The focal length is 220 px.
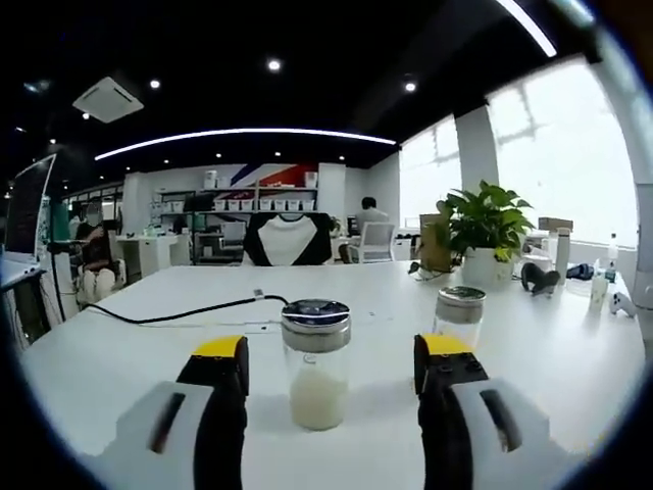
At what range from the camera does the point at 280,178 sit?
15.826 ft

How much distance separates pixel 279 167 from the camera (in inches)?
190.15

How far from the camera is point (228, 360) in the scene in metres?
0.076

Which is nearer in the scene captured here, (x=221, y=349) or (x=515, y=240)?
(x=221, y=349)

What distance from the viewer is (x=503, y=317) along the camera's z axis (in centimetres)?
34.6

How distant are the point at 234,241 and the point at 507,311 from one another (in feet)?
14.124

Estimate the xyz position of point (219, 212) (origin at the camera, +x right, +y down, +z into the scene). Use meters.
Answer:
(-2.628, -0.712, 4.438)

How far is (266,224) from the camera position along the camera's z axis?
43.67 inches

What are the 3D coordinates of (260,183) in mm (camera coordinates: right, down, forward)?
(-1721, -1425, 4729)

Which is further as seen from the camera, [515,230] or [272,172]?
[272,172]

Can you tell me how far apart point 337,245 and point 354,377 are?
2618mm

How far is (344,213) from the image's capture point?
16.482 feet

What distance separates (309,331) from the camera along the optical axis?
134mm

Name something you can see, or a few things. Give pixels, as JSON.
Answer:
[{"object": "black cable", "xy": [176, 316]}, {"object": "white table", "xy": [122, 357]}, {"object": "glass seasoning bottle", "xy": [316, 370]}, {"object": "potted plant", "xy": [488, 233]}]

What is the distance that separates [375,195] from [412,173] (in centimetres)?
147.9

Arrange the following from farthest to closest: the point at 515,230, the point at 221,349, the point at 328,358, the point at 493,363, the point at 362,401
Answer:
the point at 515,230
the point at 493,363
the point at 362,401
the point at 328,358
the point at 221,349

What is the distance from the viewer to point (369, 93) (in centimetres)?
255.7

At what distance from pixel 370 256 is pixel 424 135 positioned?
2.337 metres
